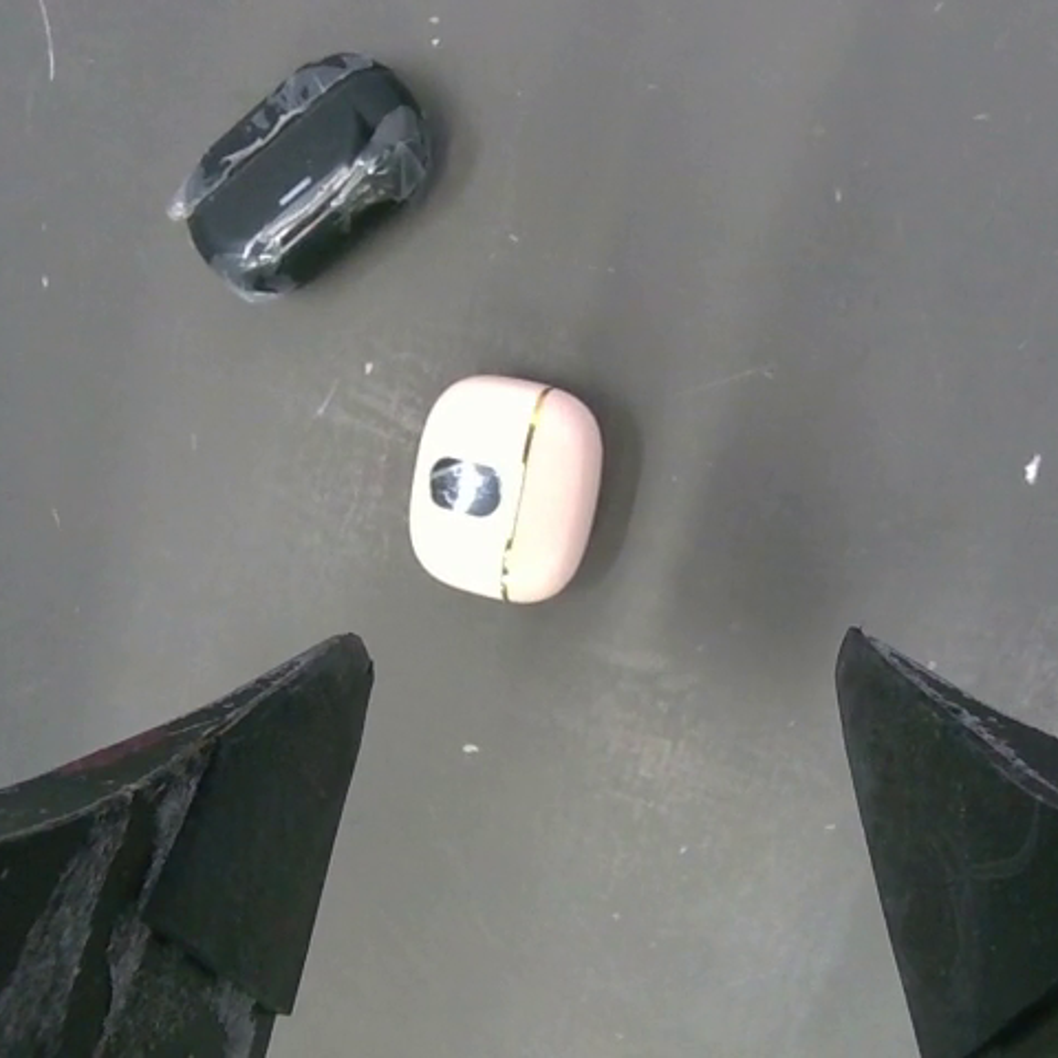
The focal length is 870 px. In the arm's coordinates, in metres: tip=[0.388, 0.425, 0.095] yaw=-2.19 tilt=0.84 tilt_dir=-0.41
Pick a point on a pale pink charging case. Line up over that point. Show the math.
Pale pink charging case: at (503, 501)
Where the gripper would land: (668, 598)
Error right in the image ≈ -0.035 m
Error up in the image ≈ 0.025 m
Image right, in the arm's axes = (cos(yaw), sin(yaw)) = (cos(-2.19), sin(-2.19)) = (-0.580, -0.814)
Image up, in the arm's axes = (-sin(yaw), cos(yaw)) = (0.814, -0.580)
Move = error right × image right + error up × image up = -0.035 × (-0.580, -0.814) + 0.025 × (0.814, -0.580) = (0.041, 0.014) m
Target = tip + move = (0.388, 0.425) + (0.041, 0.014) = (0.429, 0.439) m
Distance to move = √(0.041² + 0.014²) = 0.043 m
Lined up before moving (within 0.02 m)? 0.043 ≥ 0.02, so no
